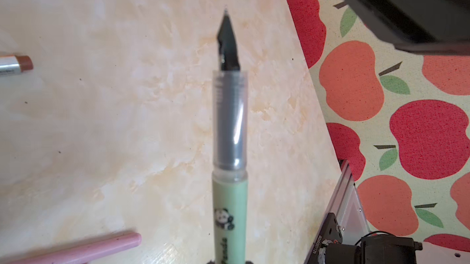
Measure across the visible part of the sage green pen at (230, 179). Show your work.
Real size ≈ 1.1 cm
Opposite edges: (212, 179), (247, 179)
Size in the image = 247 - 212 = 35 px
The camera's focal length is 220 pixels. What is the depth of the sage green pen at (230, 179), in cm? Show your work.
Depth = focal length · real size / size in the image = 220 · 1.1 / 35 = 6.9 cm
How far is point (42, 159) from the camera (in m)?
0.15
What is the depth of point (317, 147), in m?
0.50
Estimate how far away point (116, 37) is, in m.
0.21
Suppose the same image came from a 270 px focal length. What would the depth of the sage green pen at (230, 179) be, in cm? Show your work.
Depth = focal length · real size / size in the image = 270 · 1.1 / 35 = 8.5 cm
